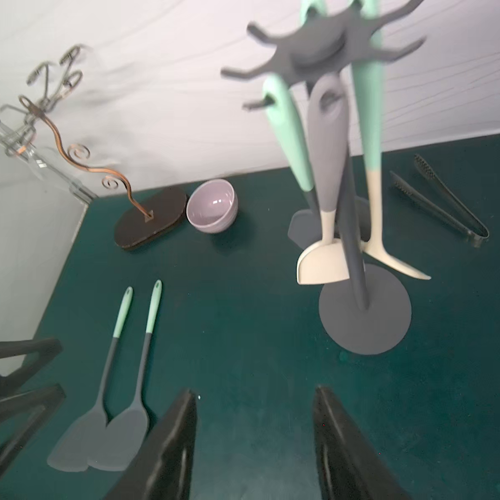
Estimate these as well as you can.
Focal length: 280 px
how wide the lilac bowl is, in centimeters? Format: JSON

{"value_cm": 11.5}

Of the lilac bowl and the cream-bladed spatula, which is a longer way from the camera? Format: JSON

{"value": "lilac bowl"}

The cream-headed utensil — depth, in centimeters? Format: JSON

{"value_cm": 19.1}

